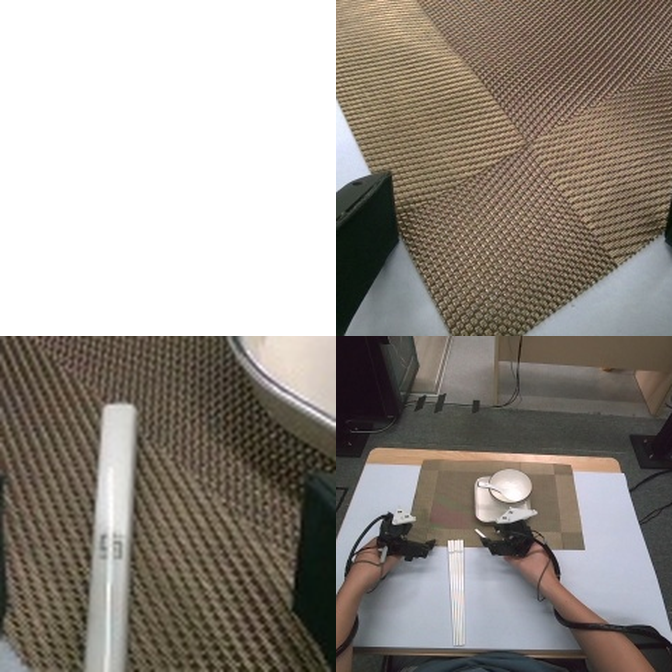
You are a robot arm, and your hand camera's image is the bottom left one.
Check whether the distance from the camera to the single white chopstick at (111,608) is below 20 centimetres. True or false?
Answer:
True.
Check whether the distance from the camera to pixel (206,587) is below 30 centimetres. True or false?
Answer:
True.
Check whether the distance from the camera to pixel (153,491) is below 22 centimetres. True or false?
Answer:
True.
Check whether the distance from the camera to pixel (295,637) is below 8 centimetres. True or false?
Answer:
False.
Check whether the distance from the camera to pixel (63,352) is below 10 centimetres. True or false?
Answer:
False.
Check whether the distance from the camera to pixel (227,465) is below 7 centimetres. True or false?
Answer:
False.
